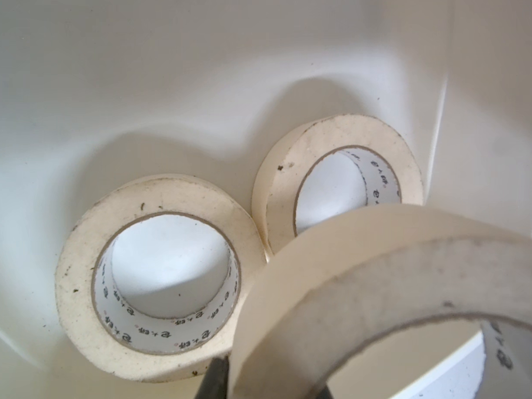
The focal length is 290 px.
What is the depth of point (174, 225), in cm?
19.3
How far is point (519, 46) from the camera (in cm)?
16.8
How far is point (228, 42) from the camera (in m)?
0.182
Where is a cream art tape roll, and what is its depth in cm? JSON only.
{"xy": [146, 347], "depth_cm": 16.8}
